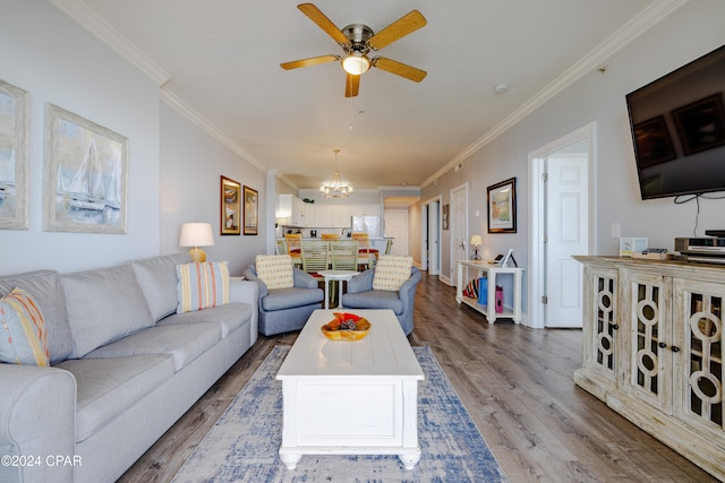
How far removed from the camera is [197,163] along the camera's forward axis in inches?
165

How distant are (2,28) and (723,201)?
14.0 feet

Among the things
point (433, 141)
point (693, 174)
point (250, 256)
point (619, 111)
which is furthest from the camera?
point (250, 256)

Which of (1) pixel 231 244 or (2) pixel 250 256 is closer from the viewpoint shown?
(1) pixel 231 244

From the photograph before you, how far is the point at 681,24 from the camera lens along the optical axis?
2049 millimetres

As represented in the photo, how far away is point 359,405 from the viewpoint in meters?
1.56

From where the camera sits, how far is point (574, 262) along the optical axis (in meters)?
3.78

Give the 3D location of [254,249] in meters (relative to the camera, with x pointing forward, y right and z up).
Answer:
(6.37, -2.21, -0.16)

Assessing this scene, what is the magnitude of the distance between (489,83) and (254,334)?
3555mm

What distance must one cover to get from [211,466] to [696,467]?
2.41 metres

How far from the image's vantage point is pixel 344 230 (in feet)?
32.5

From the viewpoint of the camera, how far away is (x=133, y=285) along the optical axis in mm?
2234

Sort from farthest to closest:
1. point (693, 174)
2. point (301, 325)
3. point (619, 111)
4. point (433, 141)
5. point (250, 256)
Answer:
point (250, 256) > point (433, 141) > point (301, 325) > point (619, 111) > point (693, 174)

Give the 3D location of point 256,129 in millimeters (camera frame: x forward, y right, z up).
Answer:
(4641, -1581, 1673)

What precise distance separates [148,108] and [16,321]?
2434 millimetres

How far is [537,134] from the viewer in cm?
368

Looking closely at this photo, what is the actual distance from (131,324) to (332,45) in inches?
103

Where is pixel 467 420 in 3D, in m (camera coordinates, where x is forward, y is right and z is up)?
(1.93, 0.65, -1.11)

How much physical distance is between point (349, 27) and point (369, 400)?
2.50 metres

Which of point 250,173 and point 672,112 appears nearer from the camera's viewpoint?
point 672,112

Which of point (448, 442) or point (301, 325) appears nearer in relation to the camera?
point (448, 442)

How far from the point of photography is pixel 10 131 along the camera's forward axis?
1794 millimetres

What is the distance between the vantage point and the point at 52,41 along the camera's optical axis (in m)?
2.06
